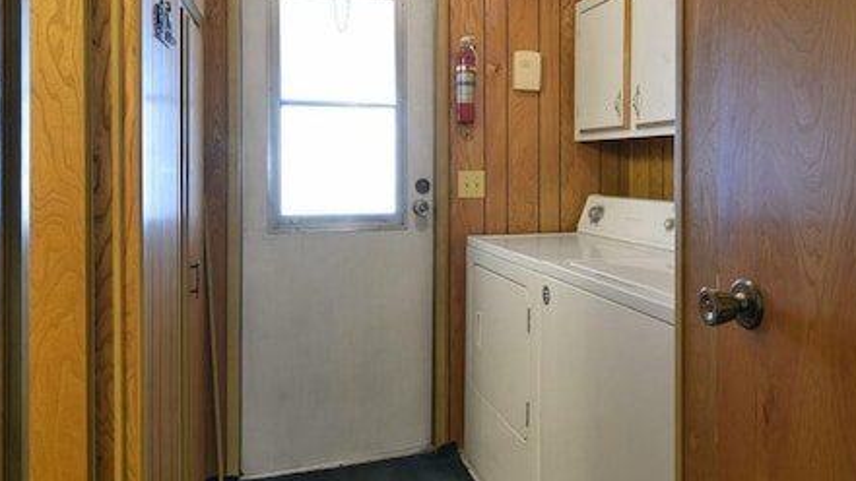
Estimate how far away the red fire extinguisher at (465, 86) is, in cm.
244.3
